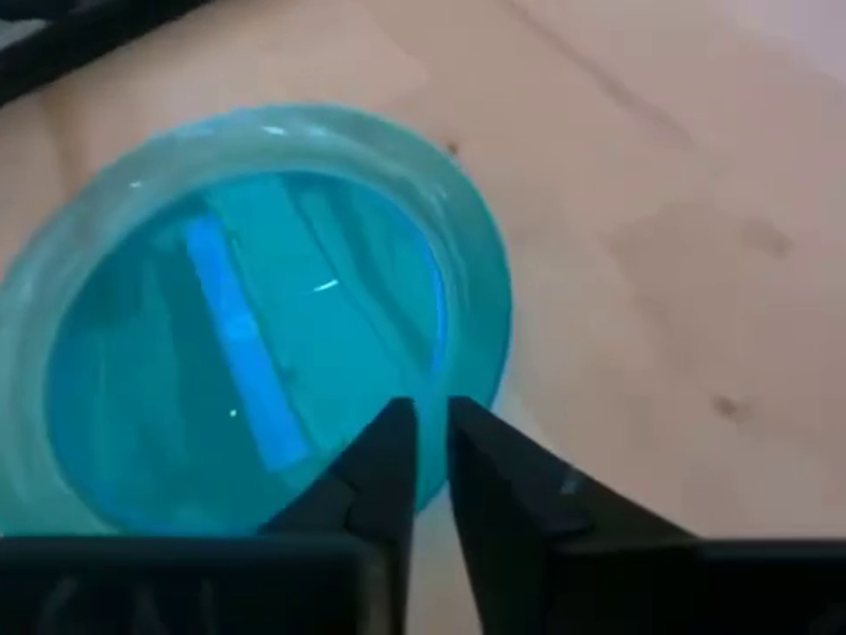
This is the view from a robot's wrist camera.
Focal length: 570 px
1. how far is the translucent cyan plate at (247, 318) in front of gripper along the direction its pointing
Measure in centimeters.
5.6 cm from the fingertips.
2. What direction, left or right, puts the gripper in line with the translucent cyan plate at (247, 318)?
The answer is left.
